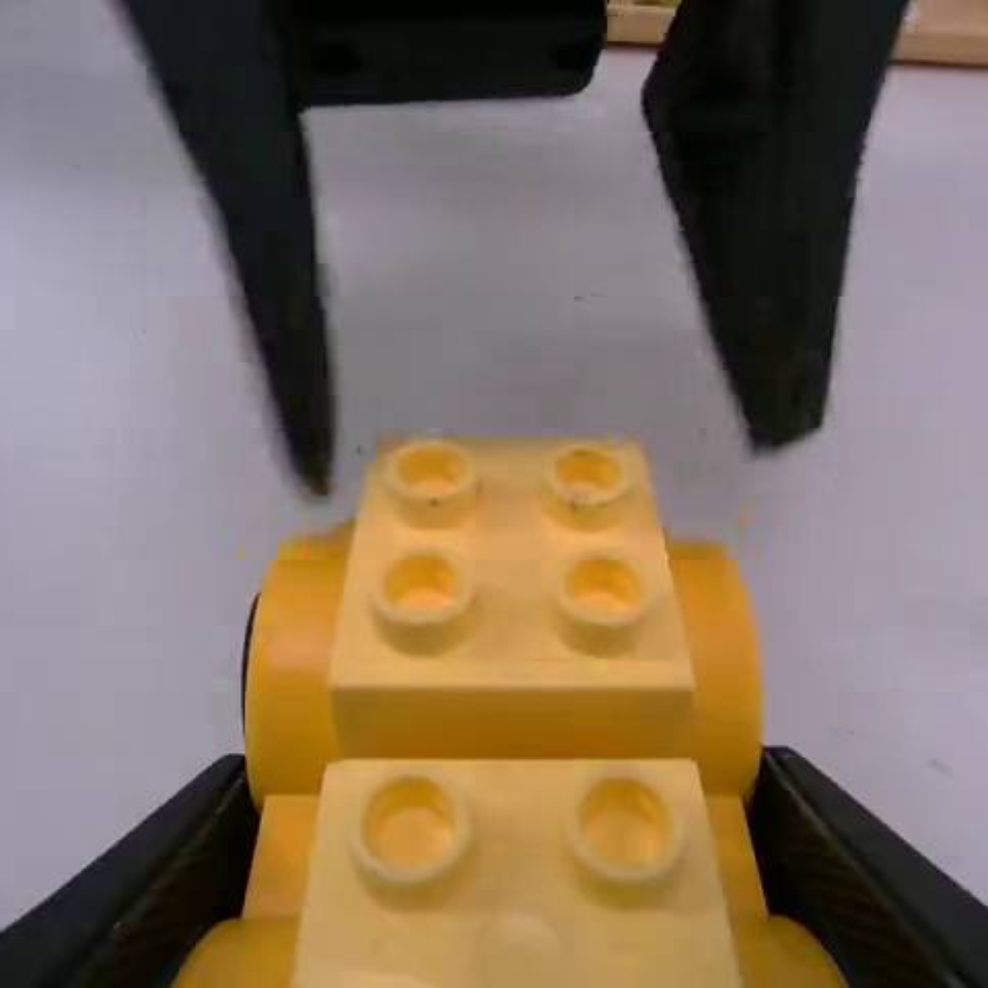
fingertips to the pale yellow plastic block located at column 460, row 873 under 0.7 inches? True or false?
false
